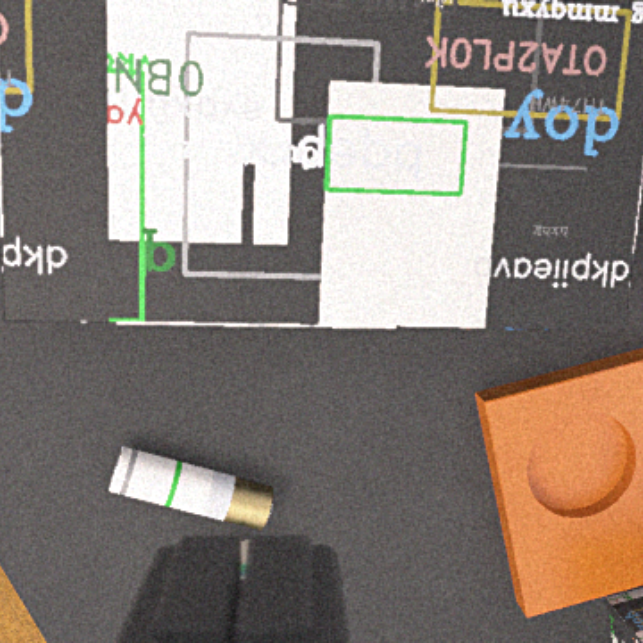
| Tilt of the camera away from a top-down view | 14 deg |
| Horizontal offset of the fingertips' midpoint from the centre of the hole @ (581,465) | 13 cm |
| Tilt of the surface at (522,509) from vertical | 90 deg |
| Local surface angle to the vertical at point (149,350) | 90 deg |
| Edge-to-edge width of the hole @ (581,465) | 4 cm |
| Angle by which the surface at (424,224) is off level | 0 deg |
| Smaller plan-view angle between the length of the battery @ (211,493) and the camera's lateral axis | 19 deg |
